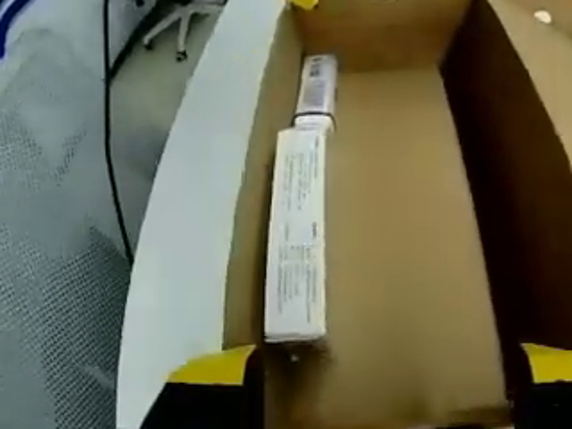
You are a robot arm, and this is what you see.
What's the range from the camera to the bottle at (315, 86) (inches)?
10.9 inches
what is distance of pixel (124, 83) to the camera
Answer in inches.
72.1 inches
Give the depth of pixel (383, 40) relative to the camera. Answer in inches.
11.1 inches
Between pixel (562, 33) and pixel (478, 353), which is further from where the shot was taken?
pixel (562, 33)
Estimate how far from the lens pixel (328, 100) is. Answer in inches.
10.6 inches
Is pixel (379, 270) less than 3.6 inches away from where the picture was taken? True or false?
false
